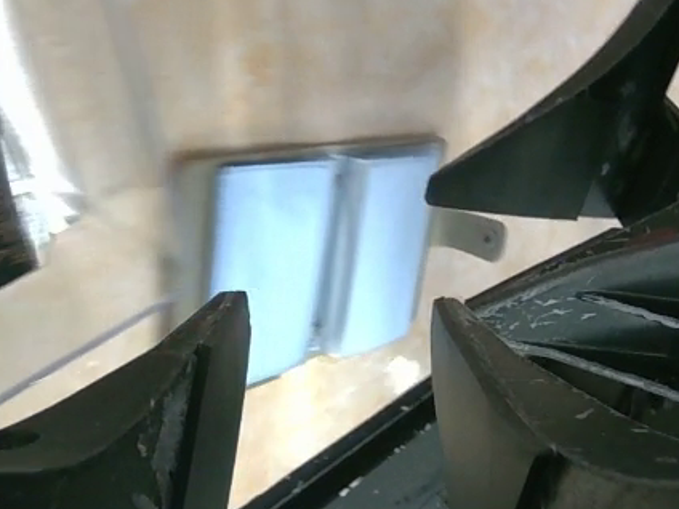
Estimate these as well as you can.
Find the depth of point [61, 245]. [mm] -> About 224 mm.
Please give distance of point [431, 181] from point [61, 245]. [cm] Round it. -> It's about 13 cm.
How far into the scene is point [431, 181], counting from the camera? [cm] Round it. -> Around 26 cm.
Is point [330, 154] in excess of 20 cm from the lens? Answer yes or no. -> Yes
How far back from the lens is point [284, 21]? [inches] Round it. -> It's about 10 in away.
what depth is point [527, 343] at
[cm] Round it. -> The depth is 21 cm.
